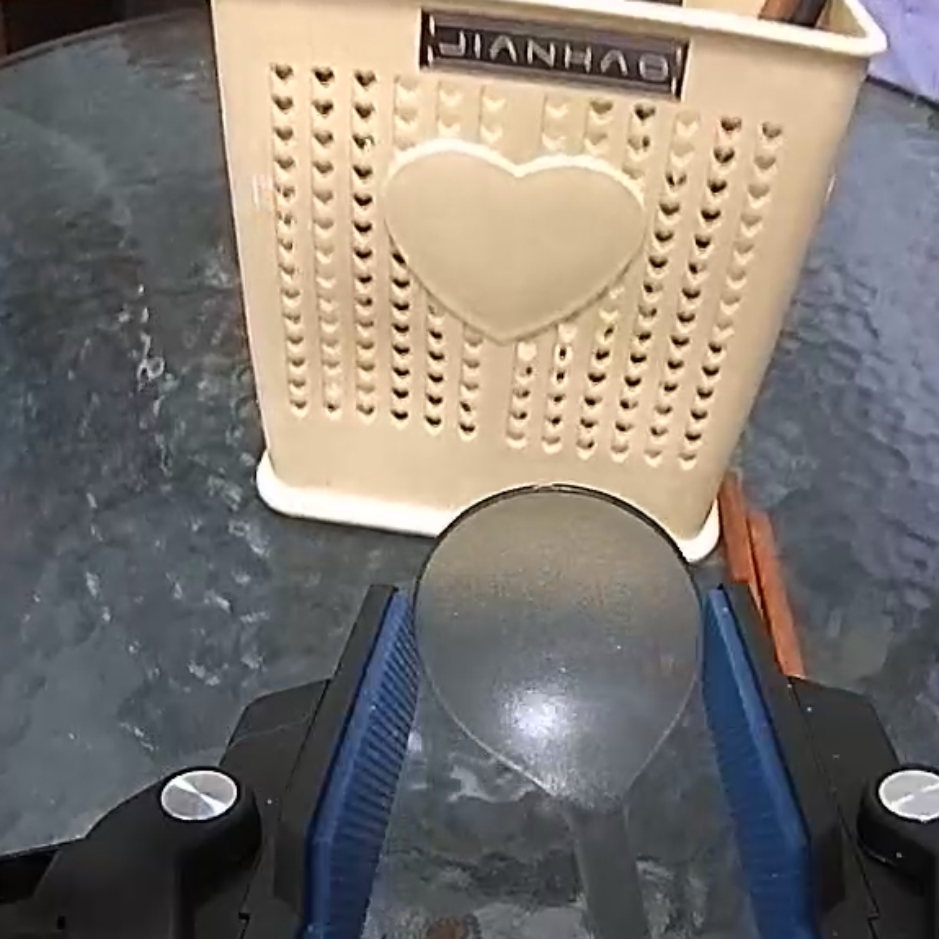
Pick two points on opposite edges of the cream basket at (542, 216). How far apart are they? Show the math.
Actual span ≈ 12.8 cm
Edge pixels: (233, 203), (805, 251)
Span in pixels = √((805 - 233)² + (251 - 203)²) = 574 px
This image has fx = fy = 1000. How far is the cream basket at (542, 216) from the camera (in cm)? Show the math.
Distance from the camera = focal length × actual span / span in pixels = 1000 × 12.8 / 574 = 22.3 cm
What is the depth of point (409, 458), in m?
0.262
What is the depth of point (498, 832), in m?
0.206
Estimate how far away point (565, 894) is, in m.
0.195
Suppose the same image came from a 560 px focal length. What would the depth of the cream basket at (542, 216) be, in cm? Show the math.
Distance from the camera = focal length × actual span / span in pixels = 560 × 12.8 / 574 = 12.5 cm
